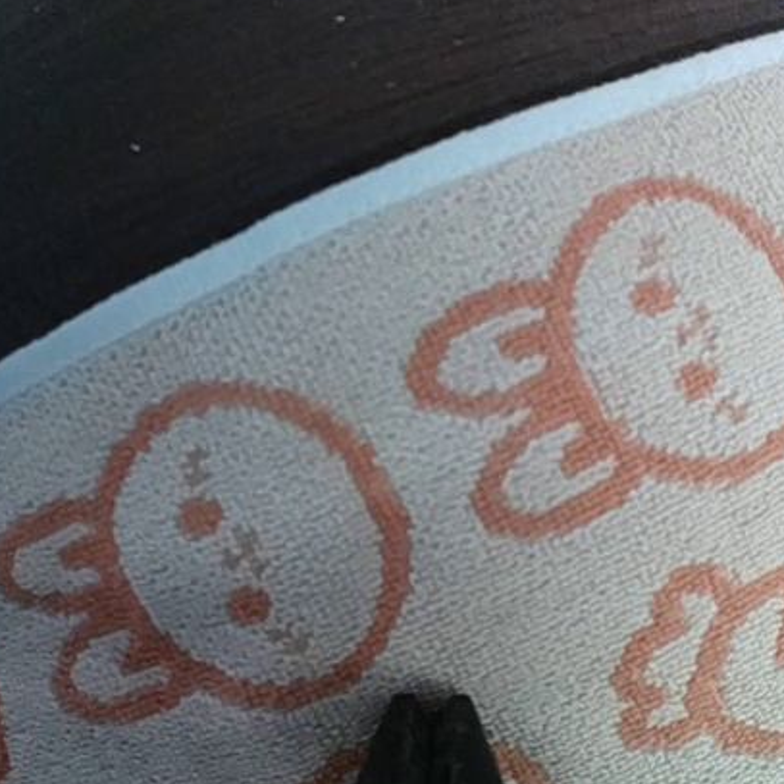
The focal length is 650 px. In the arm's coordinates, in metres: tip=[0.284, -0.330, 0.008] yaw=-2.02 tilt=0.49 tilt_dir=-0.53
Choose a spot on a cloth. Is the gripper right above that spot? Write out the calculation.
Cloth: pixel (613, 438)
Going straight down, the gripper lands at: (429, 724)
Offset right in the picture ≈ 0.027 m
Offset up in the picture ≈ 0.046 m
Picture right, in the arm's axes = (cos(yaw), sin(yaw)) = (cos(-2.02), sin(-2.02)) = (-0.434, -0.901)
Picture up, in the arm's axes = (-sin(yaw), cos(yaw)) = (0.901, -0.434)
Move = offset right × picture right + offset up × picture up = 0.027 × (-0.434, -0.901) + 0.046 × (0.901, -0.434) = (0.030, -0.044) m
New position = tip + move = (0.284, -0.330) + (0.030, -0.044) = (0.314, -0.374) m
Length of the move = √(0.030² + (-0.044)²) = 0.053 m
Lined up (within 0.02 m)? 0.053 ≥ 0.02, so no
